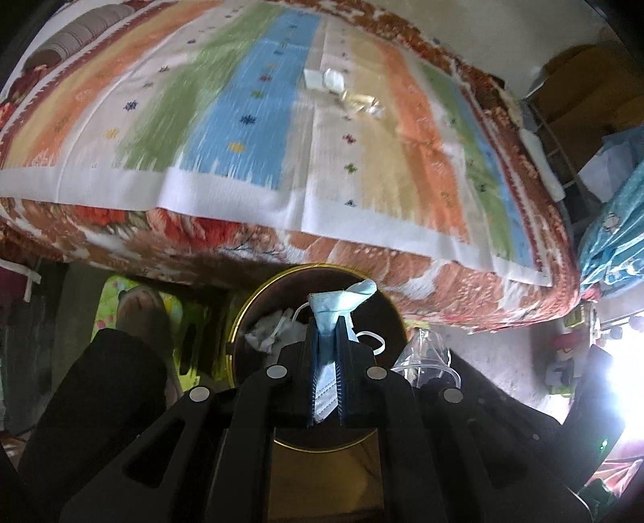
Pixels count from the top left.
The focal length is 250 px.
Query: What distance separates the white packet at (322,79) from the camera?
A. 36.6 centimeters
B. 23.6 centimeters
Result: A
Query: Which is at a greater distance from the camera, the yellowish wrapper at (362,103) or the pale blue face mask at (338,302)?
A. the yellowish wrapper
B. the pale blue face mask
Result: A
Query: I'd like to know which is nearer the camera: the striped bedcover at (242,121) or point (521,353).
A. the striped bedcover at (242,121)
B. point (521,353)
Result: A
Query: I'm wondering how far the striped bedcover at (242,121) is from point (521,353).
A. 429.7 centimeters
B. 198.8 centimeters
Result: B
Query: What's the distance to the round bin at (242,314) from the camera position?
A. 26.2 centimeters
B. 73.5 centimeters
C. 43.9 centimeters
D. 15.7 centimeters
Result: A
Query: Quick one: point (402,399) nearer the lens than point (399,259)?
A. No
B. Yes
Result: B
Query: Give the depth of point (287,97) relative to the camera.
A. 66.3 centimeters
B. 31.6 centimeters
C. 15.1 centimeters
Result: B
